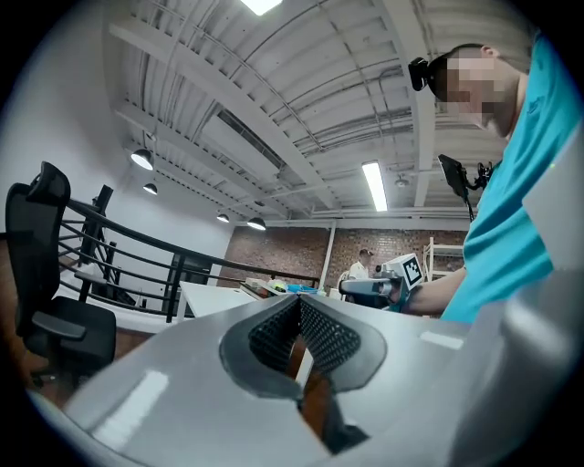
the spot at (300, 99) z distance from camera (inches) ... 60.0
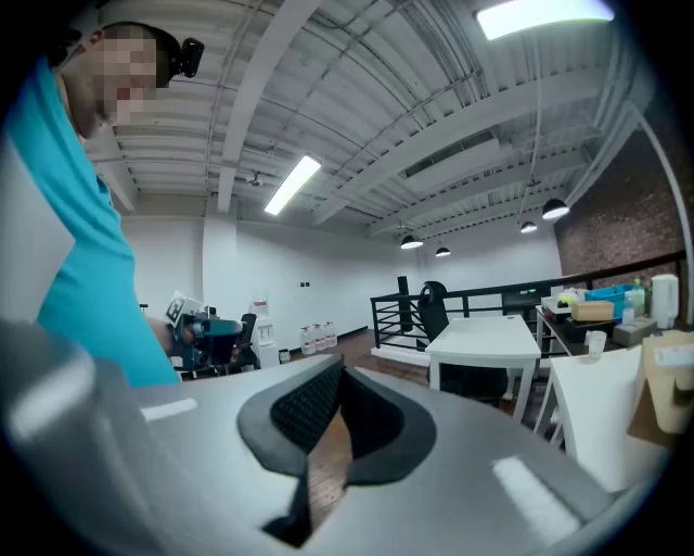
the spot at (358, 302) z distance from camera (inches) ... 168.5
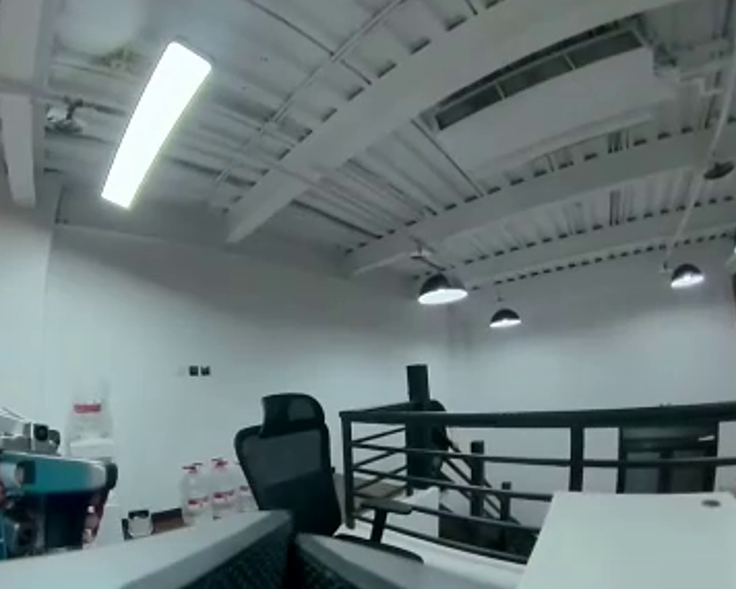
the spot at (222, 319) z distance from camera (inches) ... 122.0
